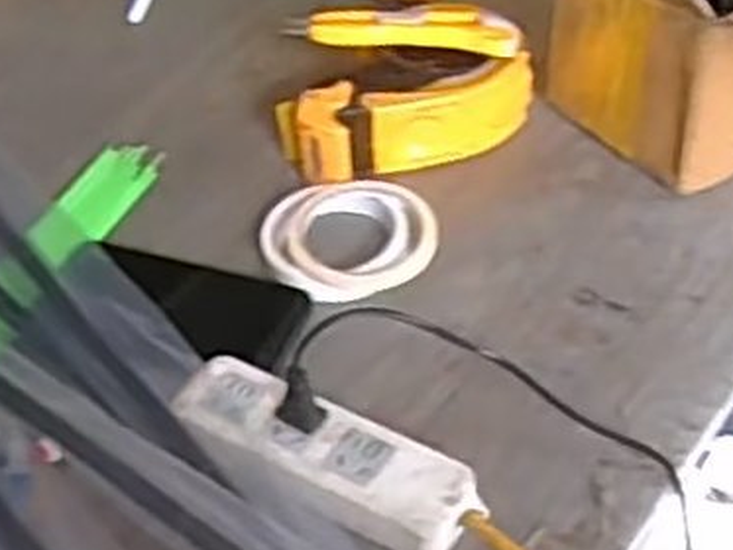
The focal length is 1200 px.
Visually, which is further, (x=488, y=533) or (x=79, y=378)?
(x=79, y=378)

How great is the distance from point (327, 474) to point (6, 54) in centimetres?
50.1

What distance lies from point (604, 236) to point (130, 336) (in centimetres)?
30.3

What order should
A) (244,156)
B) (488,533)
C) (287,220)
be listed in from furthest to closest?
(244,156), (287,220), (488,533)

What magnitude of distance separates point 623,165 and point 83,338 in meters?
0.373

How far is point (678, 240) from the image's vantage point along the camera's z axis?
29.78 inches

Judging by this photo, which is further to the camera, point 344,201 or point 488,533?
point 344,201

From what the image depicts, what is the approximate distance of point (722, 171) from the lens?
772 mm

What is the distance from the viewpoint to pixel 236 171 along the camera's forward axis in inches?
32.73

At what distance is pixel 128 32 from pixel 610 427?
0.527 m

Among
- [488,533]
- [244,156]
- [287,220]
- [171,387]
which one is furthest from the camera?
[244,156]

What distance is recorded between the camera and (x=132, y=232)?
2.600ft

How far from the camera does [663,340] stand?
27.45 inches

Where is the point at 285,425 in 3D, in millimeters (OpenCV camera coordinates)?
(-43, 81, 639)

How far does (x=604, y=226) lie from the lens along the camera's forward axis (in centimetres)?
76.9

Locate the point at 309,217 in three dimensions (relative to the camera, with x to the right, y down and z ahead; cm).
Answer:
(-3.6, -3.6, 76.0)

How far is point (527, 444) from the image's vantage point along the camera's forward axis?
25.69 inches

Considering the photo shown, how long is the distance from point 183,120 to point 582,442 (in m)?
0.392

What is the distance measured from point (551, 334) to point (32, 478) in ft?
1.004

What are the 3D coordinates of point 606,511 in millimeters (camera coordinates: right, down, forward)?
(124, 123, 615)

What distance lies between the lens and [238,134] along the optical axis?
0.859 meters

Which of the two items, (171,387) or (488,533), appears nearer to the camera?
(488,533)

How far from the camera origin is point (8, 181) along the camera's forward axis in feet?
2.675
